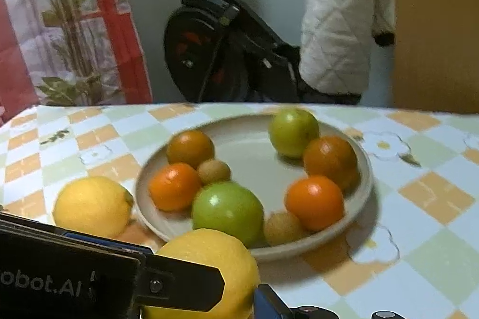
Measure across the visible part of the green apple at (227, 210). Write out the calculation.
Actual size ≈ 4.8 cm
Edges: (195, 199), (263, 222)
Apparent size = √((263 − 195)² + (222 − 199)²) = 72 px
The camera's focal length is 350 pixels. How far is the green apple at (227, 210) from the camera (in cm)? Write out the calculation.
Depth = focal length × actual size / apparent size = 350 × 4.8 / 72 = 23.3 cm
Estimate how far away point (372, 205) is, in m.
0.26
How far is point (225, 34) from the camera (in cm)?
108.6
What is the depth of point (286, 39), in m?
1.26
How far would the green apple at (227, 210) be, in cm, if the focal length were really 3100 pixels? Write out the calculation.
Depth = focal length × actual size / apparent size = 3100 × 4.8 / 72 = 206.7 cm
